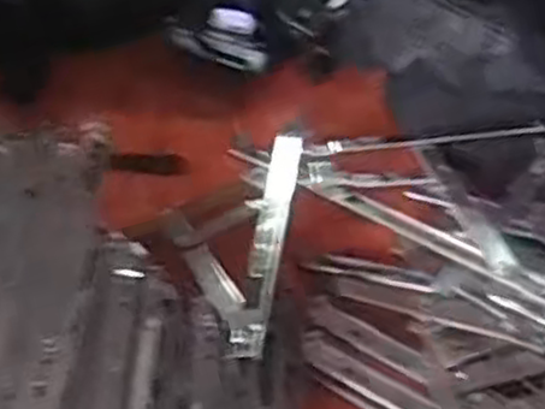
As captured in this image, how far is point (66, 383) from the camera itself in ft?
1.721

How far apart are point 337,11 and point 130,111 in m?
0.212

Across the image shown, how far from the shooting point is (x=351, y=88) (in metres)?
0.810

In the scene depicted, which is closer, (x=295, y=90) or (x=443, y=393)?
(x=443, y=393)

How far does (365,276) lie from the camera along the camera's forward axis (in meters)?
0.658

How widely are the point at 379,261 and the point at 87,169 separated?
224mm

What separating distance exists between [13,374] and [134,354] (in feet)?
0.268

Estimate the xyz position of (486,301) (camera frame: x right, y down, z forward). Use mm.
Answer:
(139, 63, 598)

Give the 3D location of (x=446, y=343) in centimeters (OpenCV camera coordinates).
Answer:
(11.4, 9.2, 60.1)

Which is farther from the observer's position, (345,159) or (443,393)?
(345,159)

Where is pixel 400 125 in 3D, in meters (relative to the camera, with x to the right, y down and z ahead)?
(0.105, -0.065, 0.761)

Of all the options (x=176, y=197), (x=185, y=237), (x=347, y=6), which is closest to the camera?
(x=185, y=237)

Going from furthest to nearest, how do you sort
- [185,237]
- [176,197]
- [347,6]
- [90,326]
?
[347,6] → [176,197] → [185,237] → [90,326]

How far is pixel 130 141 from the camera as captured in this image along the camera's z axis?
0.810 meters

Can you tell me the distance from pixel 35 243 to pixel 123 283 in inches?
2.48

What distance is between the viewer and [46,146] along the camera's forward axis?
0.622 m

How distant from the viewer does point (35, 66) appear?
794 mm

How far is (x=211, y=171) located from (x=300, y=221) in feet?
0.365

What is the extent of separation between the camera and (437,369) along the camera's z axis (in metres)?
0.590

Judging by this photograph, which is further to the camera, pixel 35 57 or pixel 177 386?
pixel 35 57

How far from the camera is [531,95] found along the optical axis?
0.737m

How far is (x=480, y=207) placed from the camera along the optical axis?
0.668 m

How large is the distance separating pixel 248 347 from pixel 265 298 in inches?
1.81
